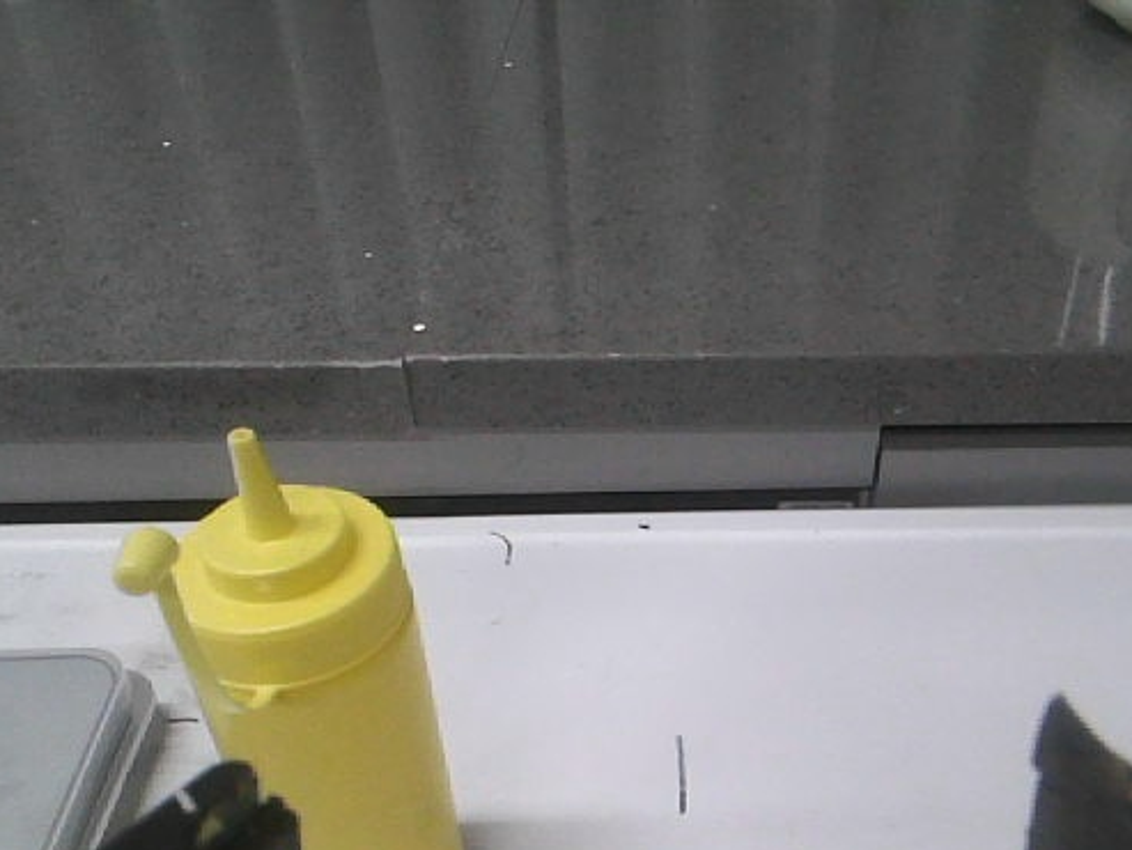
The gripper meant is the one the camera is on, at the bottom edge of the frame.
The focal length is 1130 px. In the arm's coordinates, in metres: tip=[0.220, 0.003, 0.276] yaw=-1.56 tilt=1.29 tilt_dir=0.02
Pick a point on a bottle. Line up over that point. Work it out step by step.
Bottle: pixel (283, 596)
Going straight down, the gripper lands: below the image
Offset right in the image: about -0.095 m
Offset up in the image: about 0.142 m
Image right, in the arm's axes = (cos(yaw), sin(yaw)) = (cos(-1.56), sin(-1.56)) = (0.011, -1.000)
Image up, in the arm's axes = (-sin(yaw), cos(yaw)) = (1.000, 0.011)
Move = offset right * image right + offset up * image up = -0.095 * (0.011, -1.000) + 0.142 * (1.000, 0.011) = (0.141, 0.097) m
Goal = tip + move = (0.220, 0.003) + (0.141, 0.097) = (0.361, 0.100) m
Distance to move = sqrt(0.141^2 + 0.097^2) = 0.171 m
Already lined up (within 0.02 m)? 0.171 >= 0.02, so no
